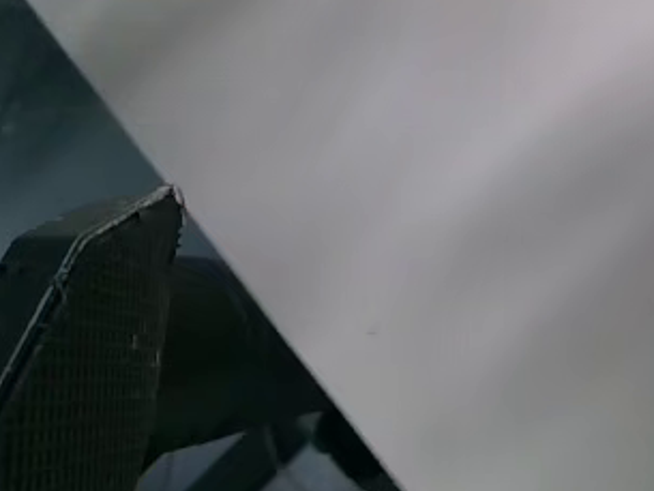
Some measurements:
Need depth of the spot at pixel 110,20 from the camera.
357mm

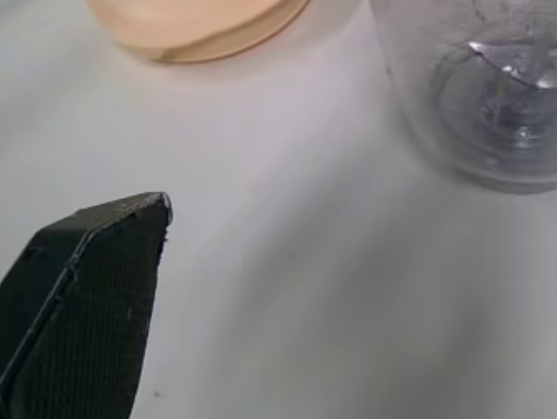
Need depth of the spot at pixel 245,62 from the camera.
319mm

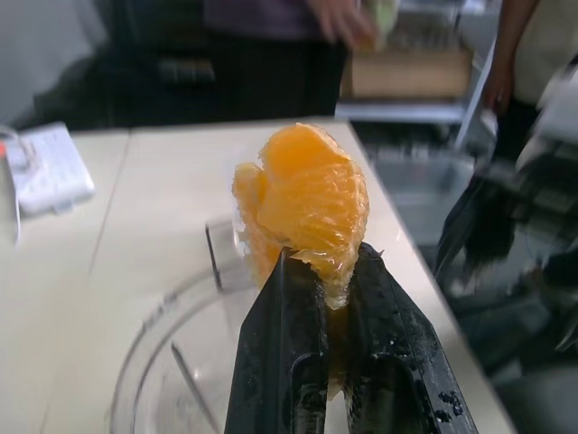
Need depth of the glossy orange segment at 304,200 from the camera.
77mm

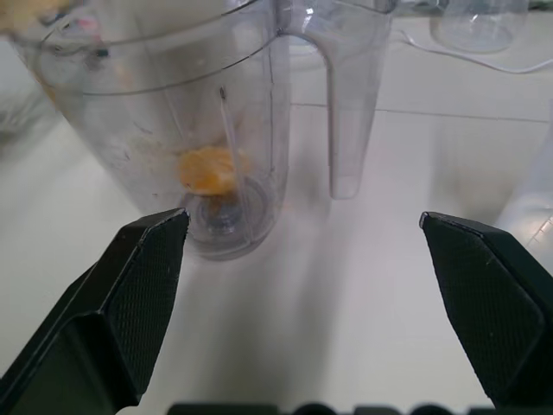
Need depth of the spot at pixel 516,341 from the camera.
62mm

